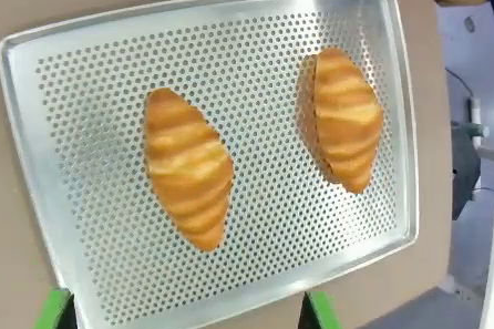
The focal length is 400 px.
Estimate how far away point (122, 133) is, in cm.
34.3
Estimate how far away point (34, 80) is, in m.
0.31
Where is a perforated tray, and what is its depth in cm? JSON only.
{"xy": [79, 76], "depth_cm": 32.6}
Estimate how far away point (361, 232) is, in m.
0.43
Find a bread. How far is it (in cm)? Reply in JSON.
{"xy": [189, 164], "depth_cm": 31.6}
